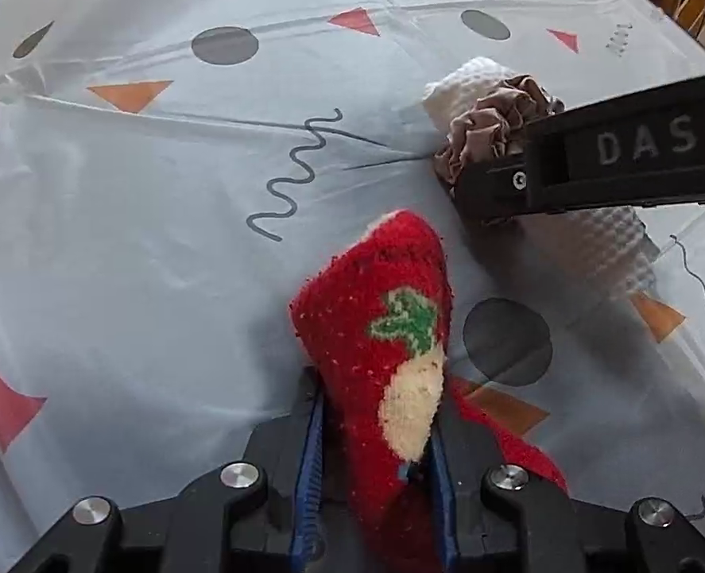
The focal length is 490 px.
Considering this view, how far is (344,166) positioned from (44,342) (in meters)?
0.119

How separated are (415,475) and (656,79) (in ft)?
1.089

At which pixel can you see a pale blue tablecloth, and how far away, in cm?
(183, 176), 15.9 cm

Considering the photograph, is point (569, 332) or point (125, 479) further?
point (569, 332)

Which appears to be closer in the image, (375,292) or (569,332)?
(375,292)

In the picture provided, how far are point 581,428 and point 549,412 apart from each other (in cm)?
1.3

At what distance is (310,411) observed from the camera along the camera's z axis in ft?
0.323

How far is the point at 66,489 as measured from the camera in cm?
10.2

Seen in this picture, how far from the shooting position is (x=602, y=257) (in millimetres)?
145

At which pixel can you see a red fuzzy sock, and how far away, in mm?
[382, 335], 96 mm

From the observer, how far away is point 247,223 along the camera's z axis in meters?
0.155

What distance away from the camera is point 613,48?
0.281m

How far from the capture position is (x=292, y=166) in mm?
171

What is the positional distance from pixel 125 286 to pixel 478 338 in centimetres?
10.9

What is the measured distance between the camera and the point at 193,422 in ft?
0.395

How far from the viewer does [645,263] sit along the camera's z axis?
0.143 meters

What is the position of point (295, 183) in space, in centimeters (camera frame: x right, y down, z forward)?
(-2.0, -3.5, 16.7)

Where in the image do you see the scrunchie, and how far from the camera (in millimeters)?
(493,125), 152 millimeters

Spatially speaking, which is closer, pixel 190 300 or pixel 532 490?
pixel 532 490

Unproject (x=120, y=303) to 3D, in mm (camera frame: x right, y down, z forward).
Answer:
(-69, 6, 133)
